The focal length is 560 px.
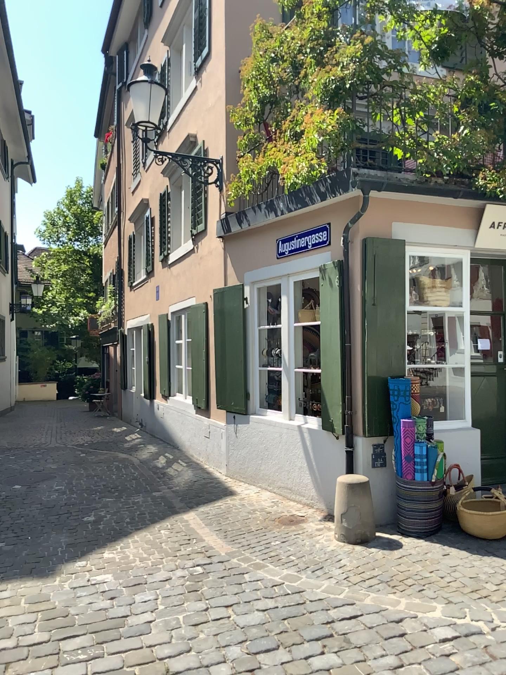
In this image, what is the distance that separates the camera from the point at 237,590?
3588 mm

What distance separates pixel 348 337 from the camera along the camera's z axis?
4.90m

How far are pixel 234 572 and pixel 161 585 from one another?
0.50 metres

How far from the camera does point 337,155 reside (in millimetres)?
4918

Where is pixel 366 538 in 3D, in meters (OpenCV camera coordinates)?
(0.88, 1.58, 4.38)

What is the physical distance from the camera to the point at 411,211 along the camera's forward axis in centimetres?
498

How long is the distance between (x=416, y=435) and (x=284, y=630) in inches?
80.2

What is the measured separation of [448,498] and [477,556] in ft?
1.83

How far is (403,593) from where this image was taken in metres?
3.46

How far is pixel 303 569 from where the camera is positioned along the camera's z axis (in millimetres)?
3850

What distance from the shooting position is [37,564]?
422cm

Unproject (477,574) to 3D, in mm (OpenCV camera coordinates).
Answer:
(1482, 1590, 3730)

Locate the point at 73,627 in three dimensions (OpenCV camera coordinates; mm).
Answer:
(-1036, 1677, 3223)

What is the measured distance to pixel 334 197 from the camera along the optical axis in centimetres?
497

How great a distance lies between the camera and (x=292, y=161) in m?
4.83
